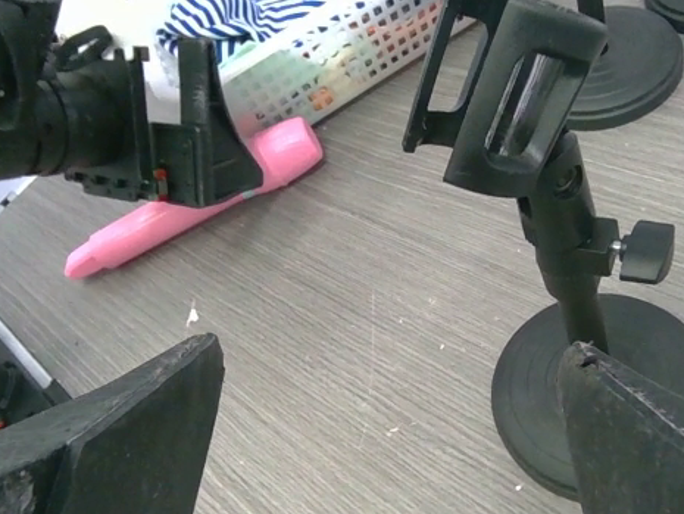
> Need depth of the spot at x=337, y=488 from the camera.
around 13.9 inches
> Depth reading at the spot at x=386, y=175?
around 18.7 inches
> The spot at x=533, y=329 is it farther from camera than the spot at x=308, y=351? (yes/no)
no
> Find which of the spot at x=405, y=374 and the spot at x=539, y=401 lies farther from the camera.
the spot at x=405, y=374
